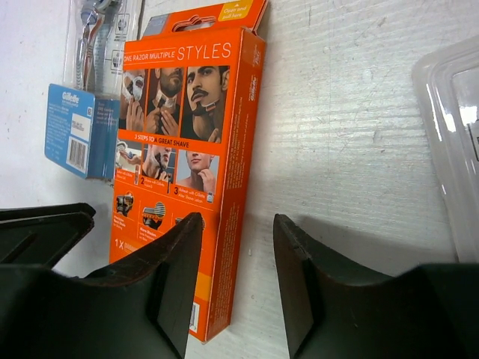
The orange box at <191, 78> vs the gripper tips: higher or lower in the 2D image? In the 2D image, the orange box at <191, 78> appears higher than the gripper tips.
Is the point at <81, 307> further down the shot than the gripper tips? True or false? True.
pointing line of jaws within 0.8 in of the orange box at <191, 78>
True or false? false
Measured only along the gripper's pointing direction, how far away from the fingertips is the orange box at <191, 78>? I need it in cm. The orange box at <191, 78> is 7 cm ahead.
